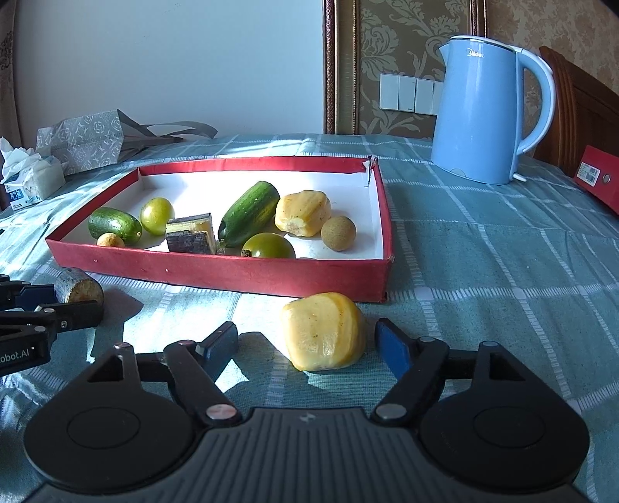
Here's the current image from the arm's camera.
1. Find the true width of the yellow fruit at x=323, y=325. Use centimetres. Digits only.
3.9
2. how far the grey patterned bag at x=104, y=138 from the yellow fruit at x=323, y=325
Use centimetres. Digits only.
61.2
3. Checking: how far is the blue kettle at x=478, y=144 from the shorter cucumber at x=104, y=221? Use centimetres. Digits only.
48.9
